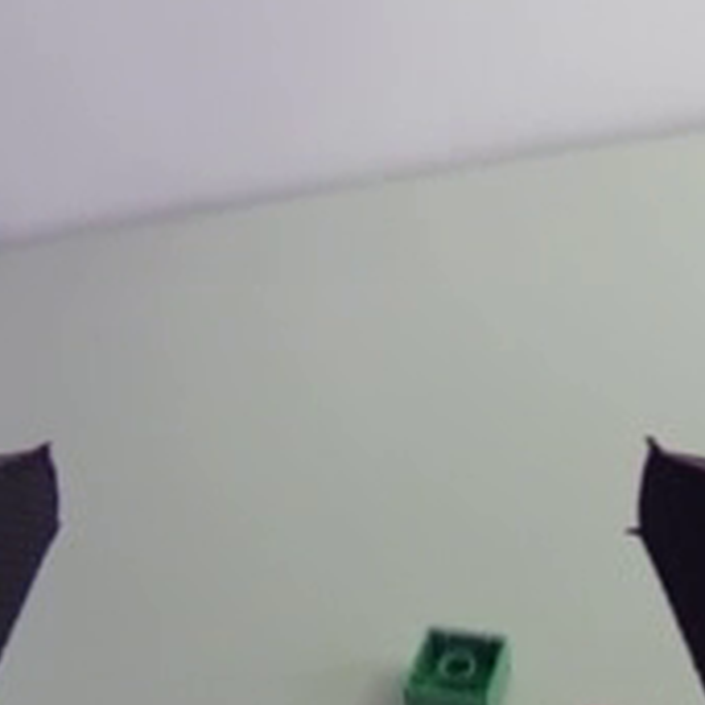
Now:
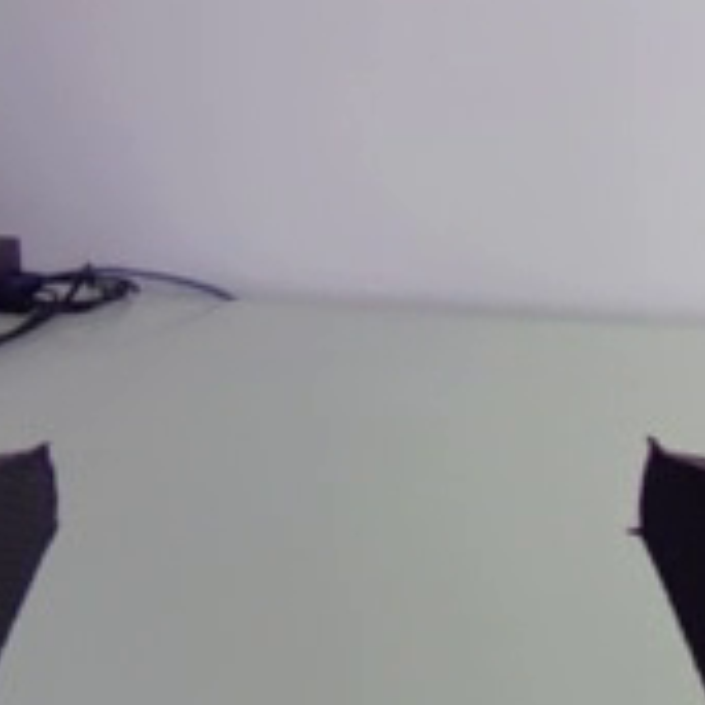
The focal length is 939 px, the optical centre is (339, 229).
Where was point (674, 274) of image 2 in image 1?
[398, 131]
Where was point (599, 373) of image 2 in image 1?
[342, 245]
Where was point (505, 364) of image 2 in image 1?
[251, 257]
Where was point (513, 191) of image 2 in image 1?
[227, 88]
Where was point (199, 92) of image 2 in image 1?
out of view
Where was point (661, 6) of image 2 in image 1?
out of view
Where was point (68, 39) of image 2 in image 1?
out of view
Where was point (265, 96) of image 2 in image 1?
out of view
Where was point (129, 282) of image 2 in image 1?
out of view
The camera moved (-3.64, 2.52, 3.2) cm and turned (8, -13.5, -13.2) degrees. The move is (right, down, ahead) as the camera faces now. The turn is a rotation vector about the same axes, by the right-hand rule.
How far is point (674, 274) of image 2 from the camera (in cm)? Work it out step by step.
In image 1: (398, 131)
Lens distortion: too large to triangulate
Depth ≈ 77.3 cm
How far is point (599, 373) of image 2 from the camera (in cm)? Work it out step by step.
In image 1: (342, 245)
Lens distortion: too large to triangulate
Depth ≈ 66.8 cm
